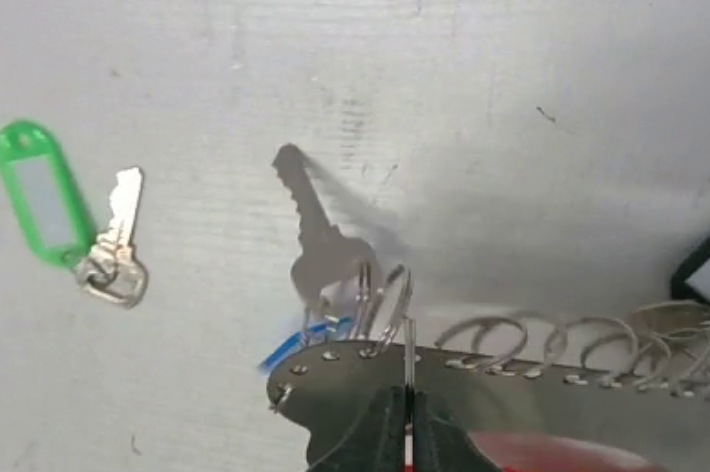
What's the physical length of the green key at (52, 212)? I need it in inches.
around 1.9 inches
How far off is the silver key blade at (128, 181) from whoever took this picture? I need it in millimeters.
About 230 millimeters from the camera.
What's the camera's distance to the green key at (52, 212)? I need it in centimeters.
I'd say 23.9 centimeters.
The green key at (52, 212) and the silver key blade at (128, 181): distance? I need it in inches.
That's roughly 1.3 inches.
